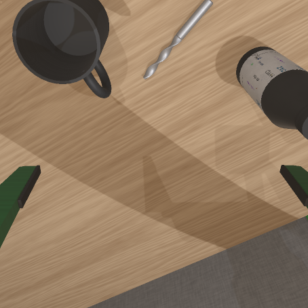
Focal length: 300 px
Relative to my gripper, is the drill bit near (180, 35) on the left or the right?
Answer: right
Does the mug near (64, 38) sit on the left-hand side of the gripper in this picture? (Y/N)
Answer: Y
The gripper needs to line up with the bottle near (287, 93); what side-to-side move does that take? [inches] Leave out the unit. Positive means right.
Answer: +4.6
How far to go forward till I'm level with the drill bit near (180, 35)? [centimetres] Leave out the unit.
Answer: 22.5
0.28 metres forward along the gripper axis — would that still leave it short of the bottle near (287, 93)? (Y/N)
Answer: N
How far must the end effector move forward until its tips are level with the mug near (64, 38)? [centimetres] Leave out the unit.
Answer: 23.0
